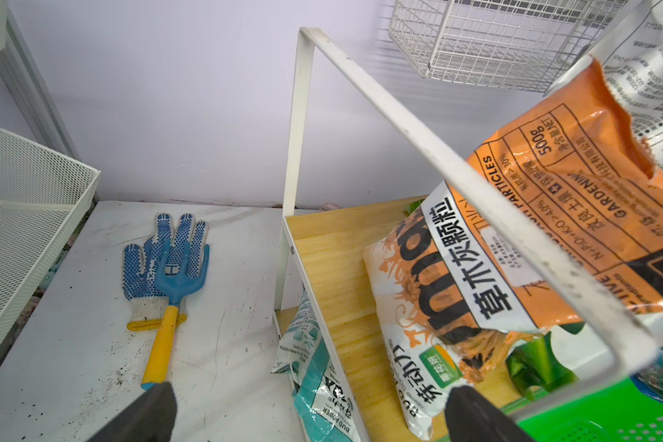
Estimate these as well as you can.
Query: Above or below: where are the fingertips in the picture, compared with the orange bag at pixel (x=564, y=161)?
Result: below
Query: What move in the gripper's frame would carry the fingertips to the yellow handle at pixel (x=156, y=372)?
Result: left by 19.4 cm, then down by 20.5 cm, then forward by 18.0 cm
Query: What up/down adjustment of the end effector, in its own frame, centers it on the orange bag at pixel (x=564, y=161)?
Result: up by 5.3 cm
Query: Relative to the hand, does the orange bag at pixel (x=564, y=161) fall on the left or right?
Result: right
